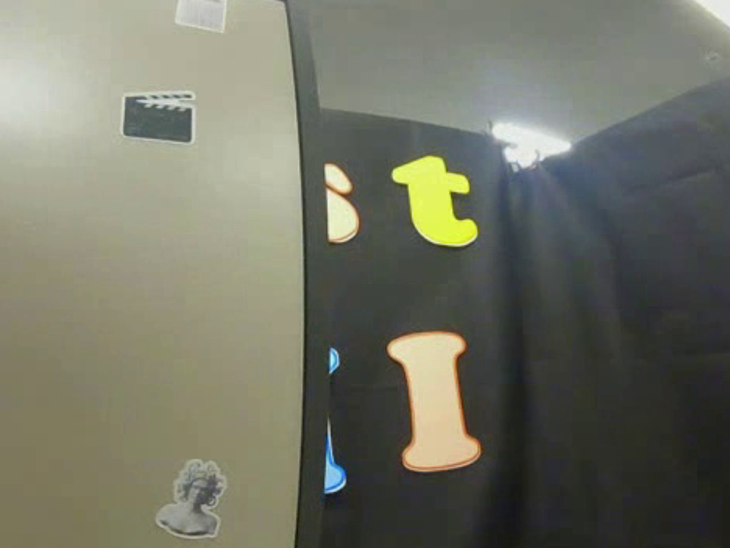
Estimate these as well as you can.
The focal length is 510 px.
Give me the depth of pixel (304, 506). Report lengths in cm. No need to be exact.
About 25 cm.
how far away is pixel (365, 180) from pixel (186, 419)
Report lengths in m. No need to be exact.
My estimate is 1.07 m.
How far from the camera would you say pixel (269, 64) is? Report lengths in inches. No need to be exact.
I'd say 13 in.
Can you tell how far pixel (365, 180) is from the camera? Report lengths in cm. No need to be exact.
I'd say 123 cm.
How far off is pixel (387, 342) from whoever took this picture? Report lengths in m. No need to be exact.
I'd say 1.00 m.
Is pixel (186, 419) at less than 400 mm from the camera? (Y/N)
Y.
